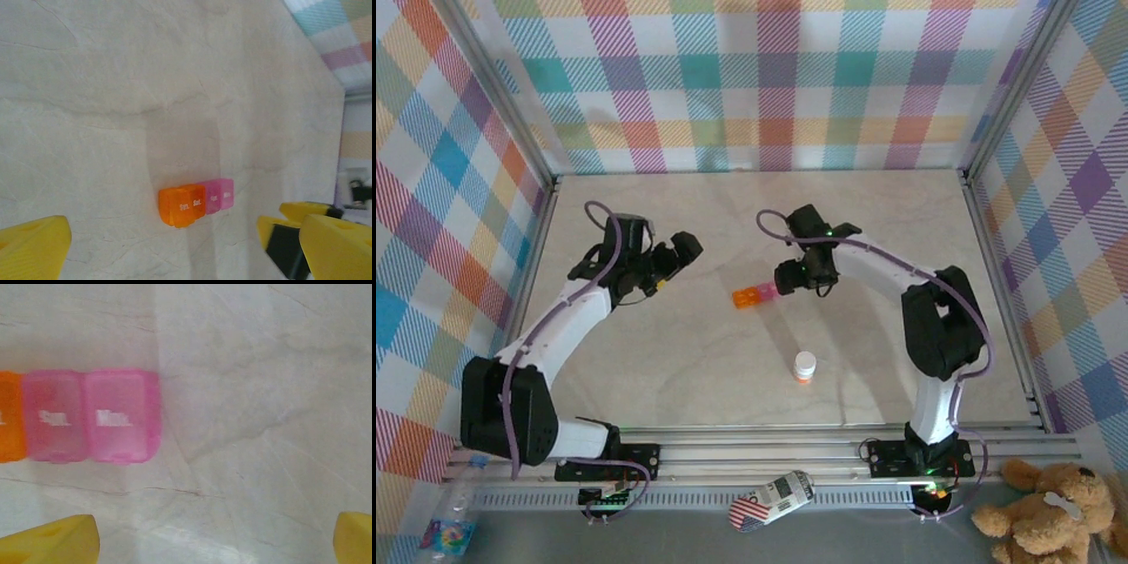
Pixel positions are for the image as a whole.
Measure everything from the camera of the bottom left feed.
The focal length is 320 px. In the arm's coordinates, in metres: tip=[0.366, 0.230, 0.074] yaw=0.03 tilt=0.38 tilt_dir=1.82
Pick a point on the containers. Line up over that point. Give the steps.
Containers: at (75, 416)
Spot straight below the gripper: (224, 471)
Gap right in the image ≈ -0.061 m
Gap up in the image ≈ 0.030 m
Image right, in the arm's axes = (cos(yaw), sin(yaw)) = (cos(0.03), sin(0.03)) = (1.000, 0.030)
Image up, in the arm's axes = (-sin(yaw), cos(yaw)) = (-0.030, 1.000)
Move = gap right × image right + gap up × image up = -0.061 × (1.000, 0.030) + 0.030 × (-0.030, 1.000) = (-0.062, 0.028) m
Target = tip + move = (0.366, 0.230) + (-0.062, 0.028) = (0.304, 0.258) m
Distance to move = √((-0.062)² + 0.028²) = 0.068 m
Lined up before the move (within 0.02 m)? 0.068 ≥ 0.02, so no
